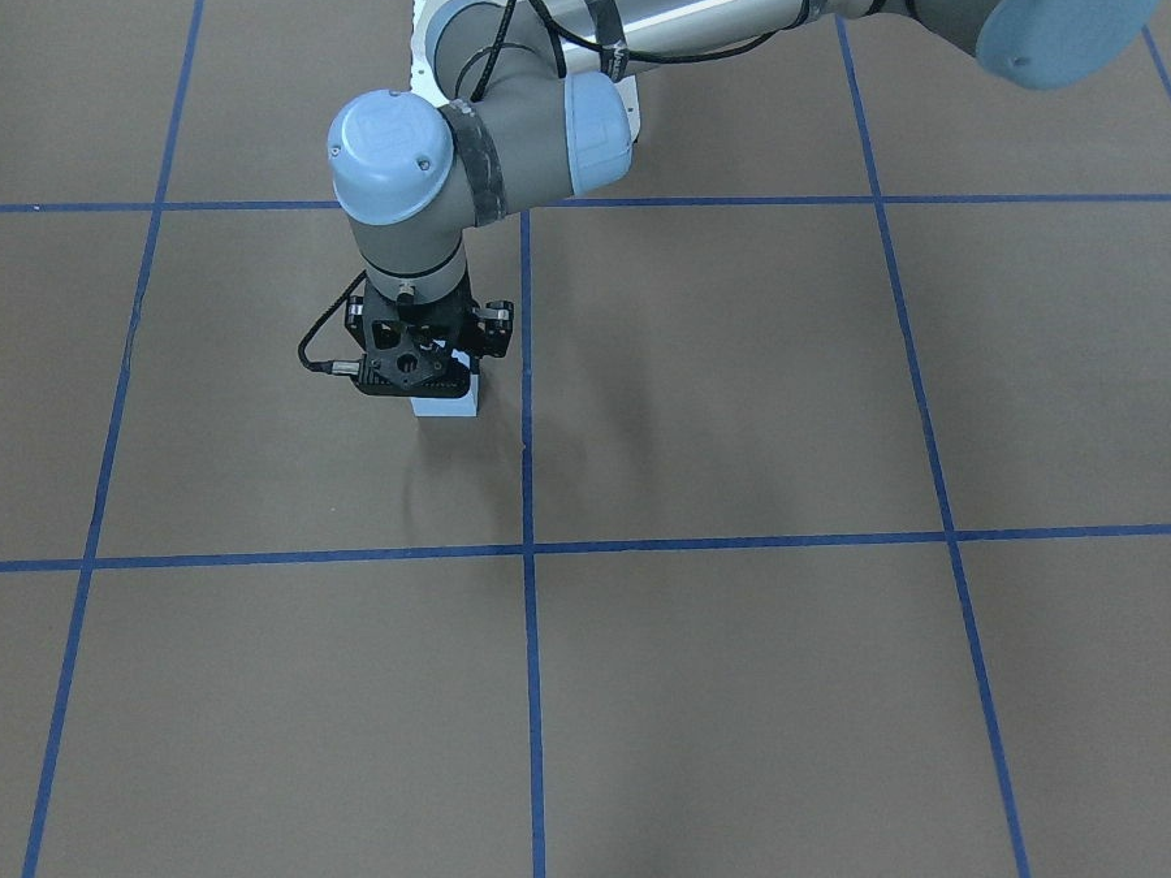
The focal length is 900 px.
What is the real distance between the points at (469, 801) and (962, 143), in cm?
90.5
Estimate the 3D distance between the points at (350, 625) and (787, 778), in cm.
40.2
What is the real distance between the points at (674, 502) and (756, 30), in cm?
41.6
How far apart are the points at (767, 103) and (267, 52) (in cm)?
60.0
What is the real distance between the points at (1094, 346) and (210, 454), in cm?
91.5
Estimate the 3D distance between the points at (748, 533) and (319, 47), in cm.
77.1
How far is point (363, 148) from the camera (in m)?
0.537
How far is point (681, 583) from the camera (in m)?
0.823
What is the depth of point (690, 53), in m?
0.714
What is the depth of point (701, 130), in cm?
106.0
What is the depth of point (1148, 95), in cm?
111.7
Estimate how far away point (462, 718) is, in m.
0.773
